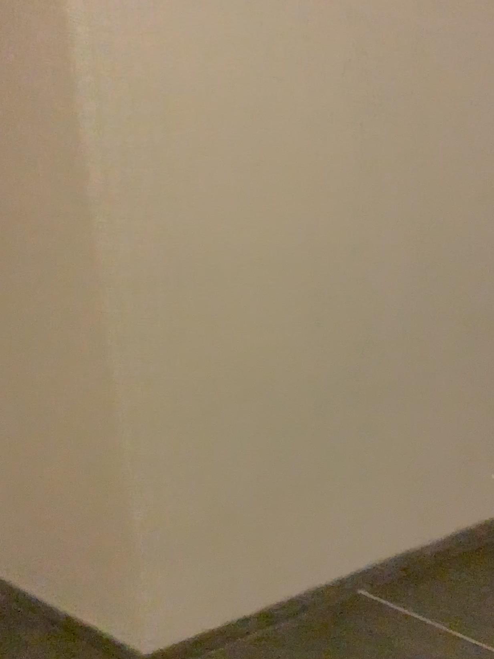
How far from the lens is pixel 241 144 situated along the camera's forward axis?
141cm

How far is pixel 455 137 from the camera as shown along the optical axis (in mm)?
1680

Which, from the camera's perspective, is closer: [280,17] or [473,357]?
[280,17]

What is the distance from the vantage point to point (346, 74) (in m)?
1.50

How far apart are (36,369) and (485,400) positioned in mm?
1278

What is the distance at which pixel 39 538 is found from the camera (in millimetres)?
1727

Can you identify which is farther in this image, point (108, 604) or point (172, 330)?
point (108, 604)

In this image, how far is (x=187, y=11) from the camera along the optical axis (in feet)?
4.24

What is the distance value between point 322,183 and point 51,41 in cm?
66

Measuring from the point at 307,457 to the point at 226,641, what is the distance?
520 mm

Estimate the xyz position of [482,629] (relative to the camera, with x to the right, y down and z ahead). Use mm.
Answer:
(618, 786, 1681)

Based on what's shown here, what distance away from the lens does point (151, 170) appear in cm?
134

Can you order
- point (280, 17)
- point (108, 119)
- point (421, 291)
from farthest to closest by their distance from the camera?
point (421, 291) → point (280, 17) → point (108, 119)

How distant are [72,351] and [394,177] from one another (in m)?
0.90

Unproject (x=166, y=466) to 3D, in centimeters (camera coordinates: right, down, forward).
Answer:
(-19, 32, 152)

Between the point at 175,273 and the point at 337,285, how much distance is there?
1.43 feet

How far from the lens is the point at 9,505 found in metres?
1.75

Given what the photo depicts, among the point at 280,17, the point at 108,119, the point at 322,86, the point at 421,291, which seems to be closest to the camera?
the point at 108,119

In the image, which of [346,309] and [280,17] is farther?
[346,309]

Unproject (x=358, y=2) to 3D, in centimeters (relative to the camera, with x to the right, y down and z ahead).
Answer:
(26, -75, 146)

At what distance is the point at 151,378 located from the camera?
4.77 ft

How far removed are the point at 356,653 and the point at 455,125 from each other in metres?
1.38

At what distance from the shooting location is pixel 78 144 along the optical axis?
1299 mm
